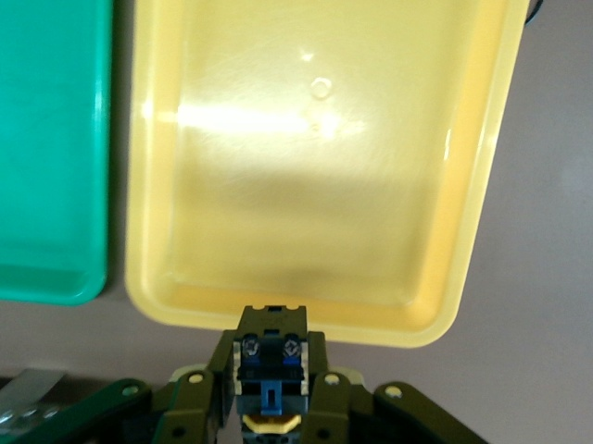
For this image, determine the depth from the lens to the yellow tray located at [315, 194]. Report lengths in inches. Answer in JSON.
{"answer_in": 11.6}

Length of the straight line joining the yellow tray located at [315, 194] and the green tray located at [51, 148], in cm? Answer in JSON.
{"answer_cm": 21.2}

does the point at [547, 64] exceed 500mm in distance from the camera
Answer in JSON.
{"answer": false}

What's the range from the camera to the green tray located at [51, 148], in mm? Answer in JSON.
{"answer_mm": 280}

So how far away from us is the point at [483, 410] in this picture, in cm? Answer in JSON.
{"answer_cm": 33.9}

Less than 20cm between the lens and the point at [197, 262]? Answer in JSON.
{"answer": false}

